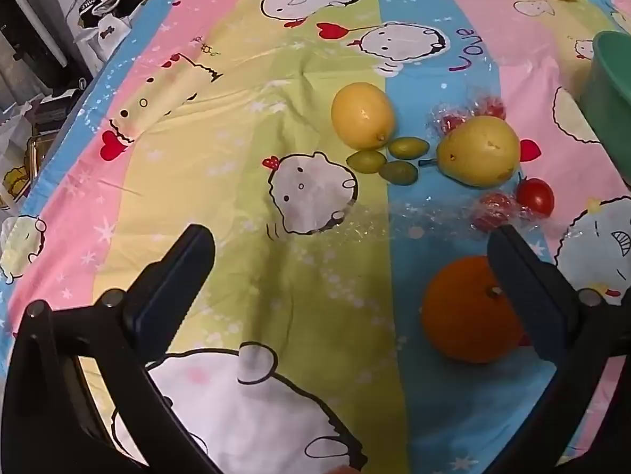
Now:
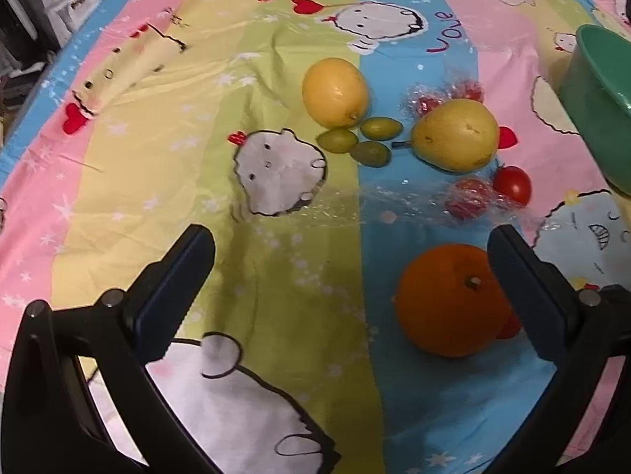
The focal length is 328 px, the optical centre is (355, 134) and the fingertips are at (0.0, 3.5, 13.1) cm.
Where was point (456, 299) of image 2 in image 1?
[477, 308]
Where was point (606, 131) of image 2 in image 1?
[626, 138]
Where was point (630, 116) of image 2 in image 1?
out of view
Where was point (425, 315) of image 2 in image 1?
[448, 323]
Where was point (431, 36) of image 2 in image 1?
[453, 54]
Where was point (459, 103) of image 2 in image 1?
[481, 120]
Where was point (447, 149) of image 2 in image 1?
[470, 166]
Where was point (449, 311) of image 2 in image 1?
[470, 320]
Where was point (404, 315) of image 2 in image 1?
[429, 324]
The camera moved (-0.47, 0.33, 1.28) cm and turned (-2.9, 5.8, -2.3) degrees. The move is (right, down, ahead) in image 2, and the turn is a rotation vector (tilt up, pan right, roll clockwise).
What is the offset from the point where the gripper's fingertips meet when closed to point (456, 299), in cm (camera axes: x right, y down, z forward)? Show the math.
Same point in image 1: (477, 308)
Lens distortion: too large to triangulate
Depth ≈ 13.7 cm
Right of the camera ≈ 4.8 cm
Down from the camera ≈ 7.9 cm
From the fingertips = (right, down, depth) - fingertips = (4.8, 7.9, 13.7) - (0.0, 3.5, 13.1) = (4.8, 4.4, 0.6) cm
Between the fingers? no
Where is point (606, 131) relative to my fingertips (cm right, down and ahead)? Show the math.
Same point in image 1: (626, 138)
Lens distortion: too large to triangulate
Depth ≈ 21.2 cm
Right of the camera ≈ 20.7 cm
Down from the camera ≈ -0.2 cm
From the fingertips = (right, down, depth) - fingertips = (20.7, -0.2, 21.2) - (0.0, 3.5, 13.1) = (20.7, -3.7, 8.1) cm
Between the fingers? no
